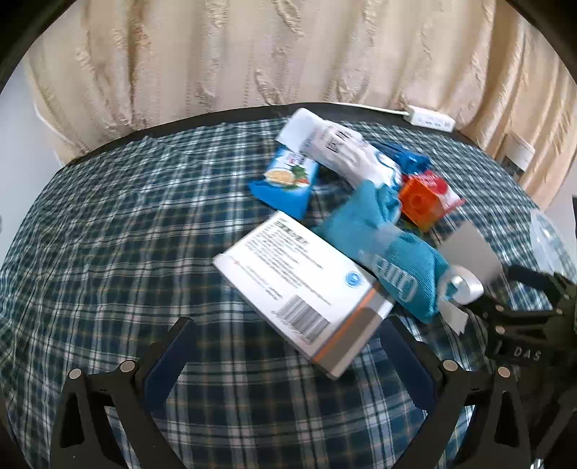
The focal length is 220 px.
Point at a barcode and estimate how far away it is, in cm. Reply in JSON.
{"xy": [297, 313], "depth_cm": 11.8}
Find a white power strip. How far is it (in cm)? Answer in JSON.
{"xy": [419, 116], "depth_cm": 39.6}
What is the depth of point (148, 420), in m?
0.038
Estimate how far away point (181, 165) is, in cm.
24.8
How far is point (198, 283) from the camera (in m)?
0.149
